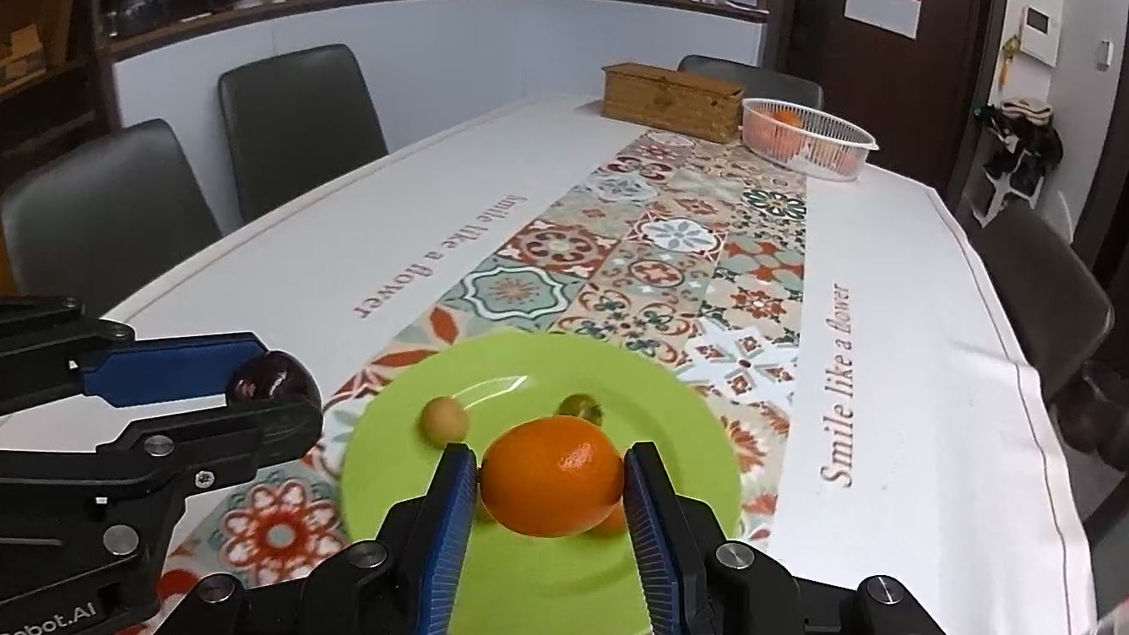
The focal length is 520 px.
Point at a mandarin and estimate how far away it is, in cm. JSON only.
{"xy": [553, 472], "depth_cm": 11.4}
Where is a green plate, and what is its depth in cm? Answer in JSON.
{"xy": [530, 598], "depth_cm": 21.7}
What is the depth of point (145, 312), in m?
0.391
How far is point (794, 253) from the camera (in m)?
0.532
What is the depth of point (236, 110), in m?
0.831
